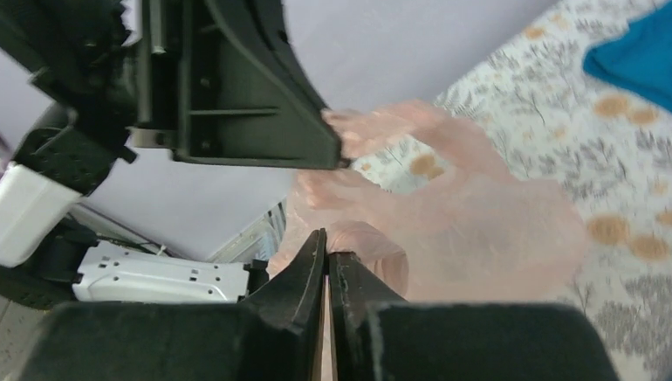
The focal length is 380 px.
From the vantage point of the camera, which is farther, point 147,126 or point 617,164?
point 617,164

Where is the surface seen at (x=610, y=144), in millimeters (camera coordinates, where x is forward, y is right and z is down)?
(465, 337, -56)

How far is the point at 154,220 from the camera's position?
2.450 feet

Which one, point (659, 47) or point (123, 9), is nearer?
point (123, 9)

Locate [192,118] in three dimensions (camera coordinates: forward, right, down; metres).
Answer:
(0.173, -0.066, -0.033)

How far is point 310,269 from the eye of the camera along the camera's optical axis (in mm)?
101

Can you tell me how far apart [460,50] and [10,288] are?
0.753 metres

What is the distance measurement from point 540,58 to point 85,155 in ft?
2.113

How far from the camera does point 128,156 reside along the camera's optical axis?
0.268 m

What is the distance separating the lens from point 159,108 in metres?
0.176

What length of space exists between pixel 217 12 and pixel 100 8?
10.1 centimetres

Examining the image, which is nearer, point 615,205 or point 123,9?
point 123,9

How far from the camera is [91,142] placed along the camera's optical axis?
9.75 inches

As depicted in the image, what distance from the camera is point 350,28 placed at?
62.8cm

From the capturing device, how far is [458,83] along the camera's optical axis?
2.274 ft

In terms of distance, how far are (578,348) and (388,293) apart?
0.057 metres

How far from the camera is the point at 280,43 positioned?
0.574ft
